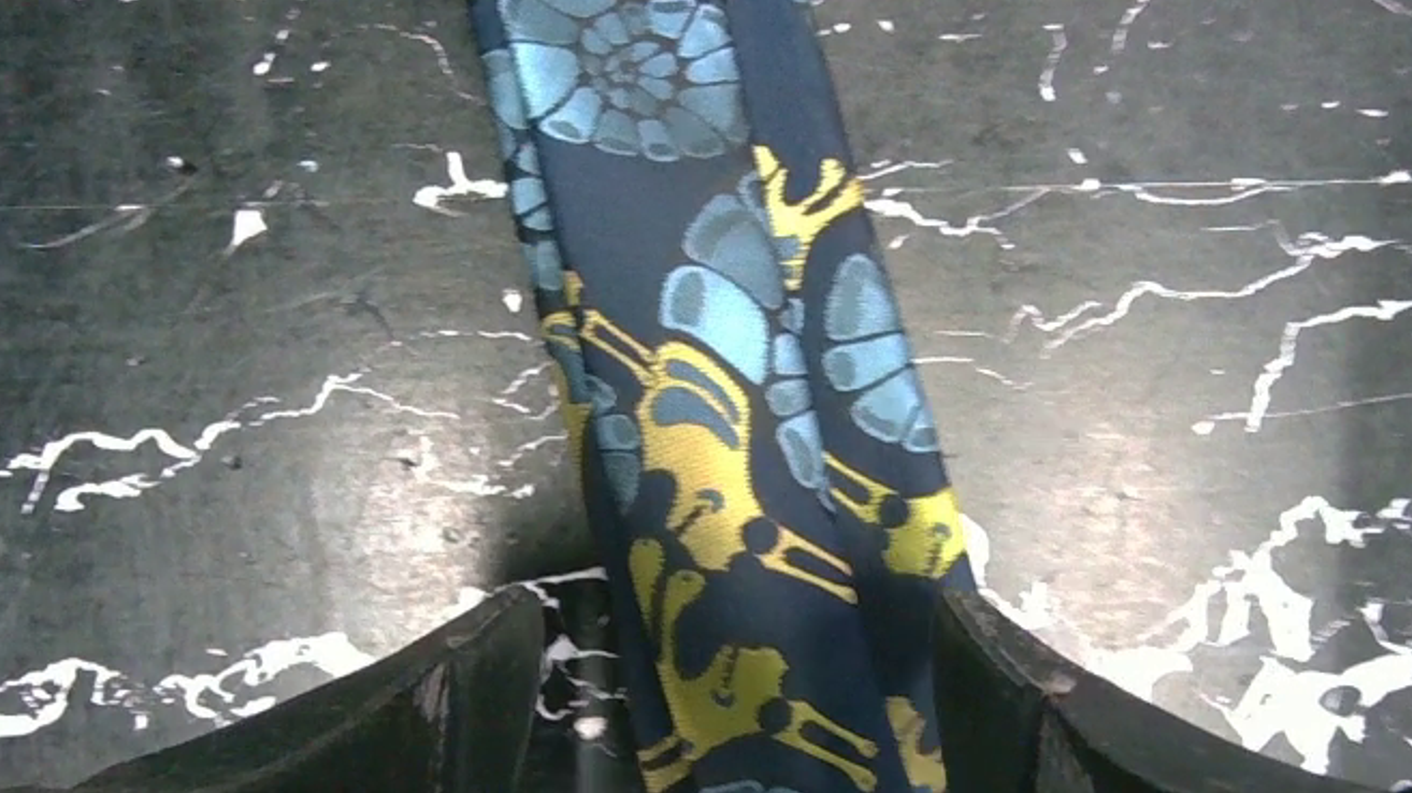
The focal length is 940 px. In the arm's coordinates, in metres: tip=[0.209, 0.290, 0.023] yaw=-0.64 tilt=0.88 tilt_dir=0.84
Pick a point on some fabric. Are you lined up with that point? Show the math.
Fabric: at (774, 521)
Where the gripper would land, going straight down: (730, 607)
Offset right in the image ≈ 0.006 m
Offset up in the image ≈ 0.014 m
Image right, in the arm's axes = (cos(yaw), sin(yaw)) = (cos(-0.64), sin(-0.64)) = (0.802, -0.597)
Image up, in the arm's axes = (-sin(yaw), cos(yaw)) = (0.597, 0.802)
Move = offset right × image right + offset up × image up = 0.006 × (0.802, -0.597) + 0.014 × (0.597, 0.802) = (0.013, 0.008) m
Goal = tip + move = (0.209, 0.290) + (0.013, 0.008) = (0.222, 0.298) m
Length of the move = √(0.013² + 0.008²) = 0.015 m
Lined up (within 0.02 m)? 0.015 < 0.02, so yes
